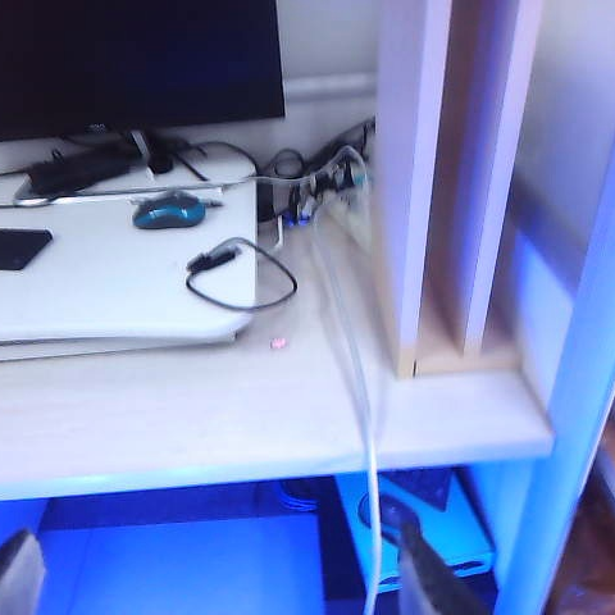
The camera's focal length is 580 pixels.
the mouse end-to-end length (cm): 8.9
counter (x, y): (181, 424)
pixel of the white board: (91, 301)
